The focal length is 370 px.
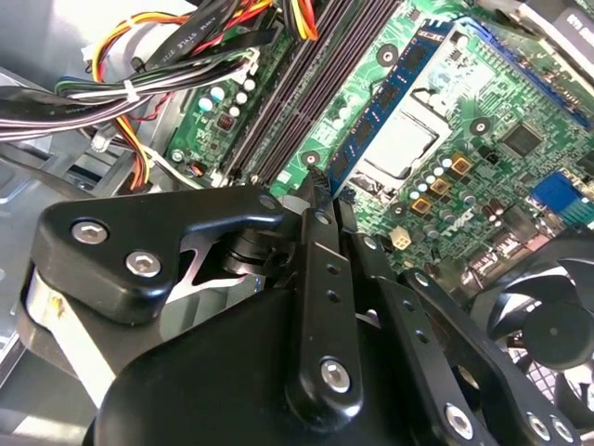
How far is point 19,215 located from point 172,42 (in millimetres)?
96

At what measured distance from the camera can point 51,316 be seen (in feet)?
0.24

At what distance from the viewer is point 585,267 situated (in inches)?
7.63

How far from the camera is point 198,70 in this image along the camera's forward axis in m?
0.15

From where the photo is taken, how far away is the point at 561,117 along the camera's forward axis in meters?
0.22

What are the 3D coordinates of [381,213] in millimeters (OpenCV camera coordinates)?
(62, -6, 263)

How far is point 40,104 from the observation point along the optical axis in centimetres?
13.7

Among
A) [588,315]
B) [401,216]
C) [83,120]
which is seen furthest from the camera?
[401,216]

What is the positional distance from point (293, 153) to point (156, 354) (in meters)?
0.18

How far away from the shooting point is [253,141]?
22.3 centimetres

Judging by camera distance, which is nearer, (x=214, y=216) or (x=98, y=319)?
(x=98, y=319)

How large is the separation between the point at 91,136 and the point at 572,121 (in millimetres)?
278

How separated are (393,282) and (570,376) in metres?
0.15

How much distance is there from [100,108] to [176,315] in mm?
179

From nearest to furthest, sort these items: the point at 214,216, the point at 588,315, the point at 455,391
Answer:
1. the point at 455,391
2. the point at 214,216
3. the point at 588,315

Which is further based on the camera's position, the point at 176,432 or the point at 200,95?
the point at 200,95

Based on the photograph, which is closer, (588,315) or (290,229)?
(290,229)

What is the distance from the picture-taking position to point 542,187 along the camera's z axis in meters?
0.25

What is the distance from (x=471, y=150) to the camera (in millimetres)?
233

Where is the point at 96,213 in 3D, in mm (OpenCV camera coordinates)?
(-42, -2, 77)

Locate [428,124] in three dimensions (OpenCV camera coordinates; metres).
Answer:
(0.079, -0.057, 0.217)

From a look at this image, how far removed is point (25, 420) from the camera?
185mm

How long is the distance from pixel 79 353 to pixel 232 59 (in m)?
0.14
